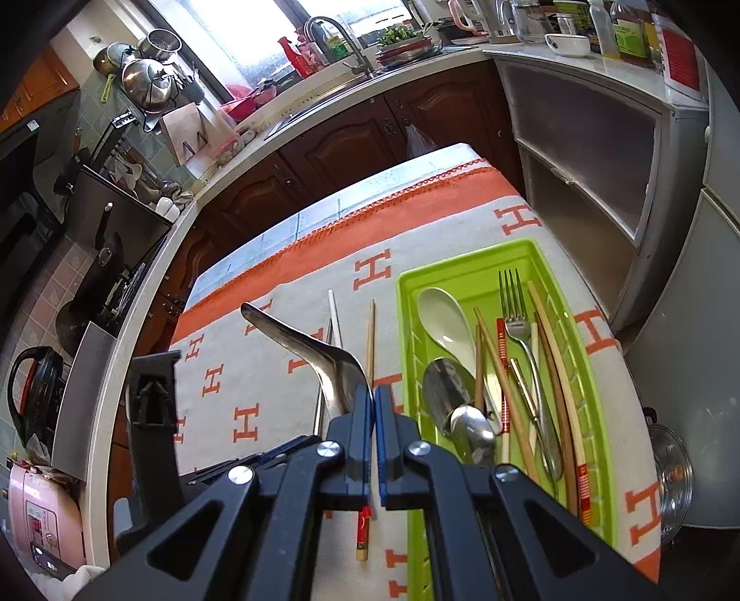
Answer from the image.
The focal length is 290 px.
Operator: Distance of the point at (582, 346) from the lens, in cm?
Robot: 13.2
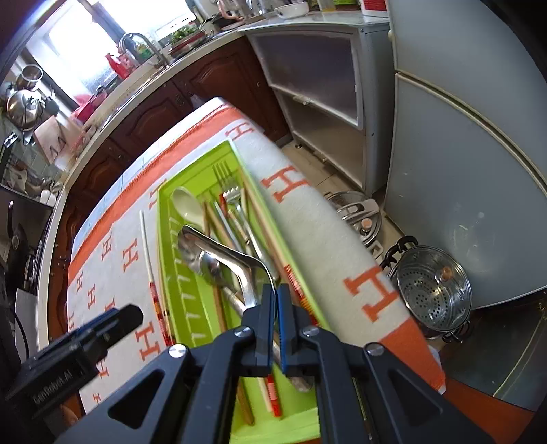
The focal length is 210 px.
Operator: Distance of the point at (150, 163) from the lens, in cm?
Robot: 39.2
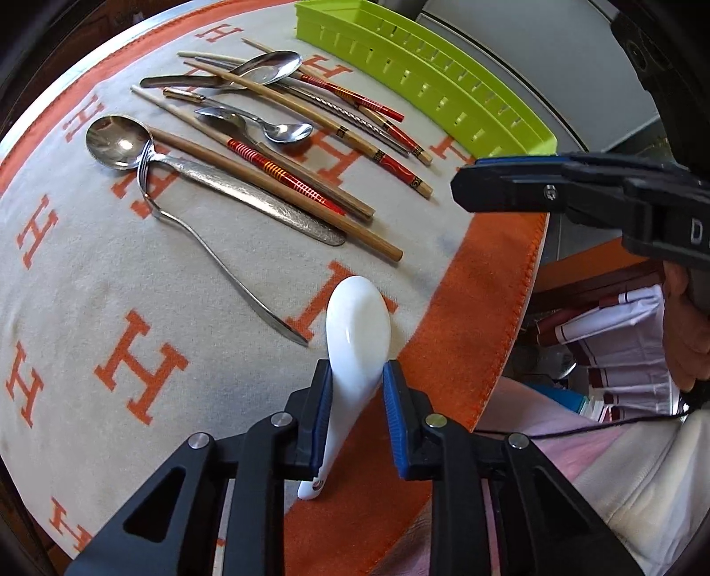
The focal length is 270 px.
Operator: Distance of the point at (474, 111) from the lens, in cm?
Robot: 16.4
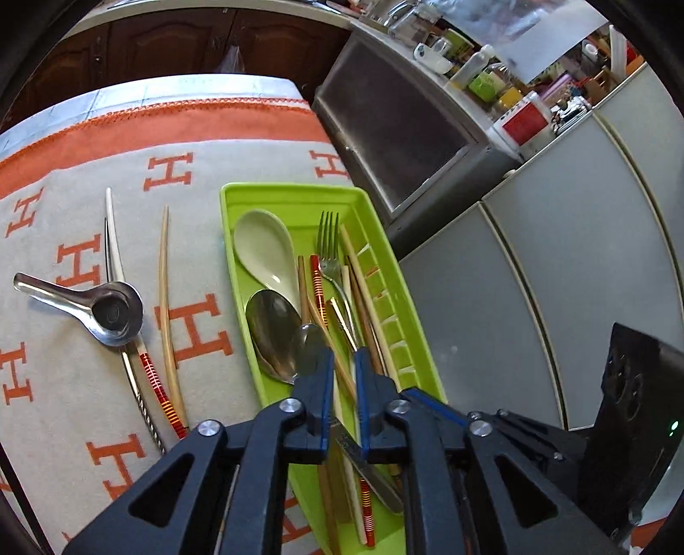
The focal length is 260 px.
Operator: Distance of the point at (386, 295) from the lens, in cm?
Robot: 20.0
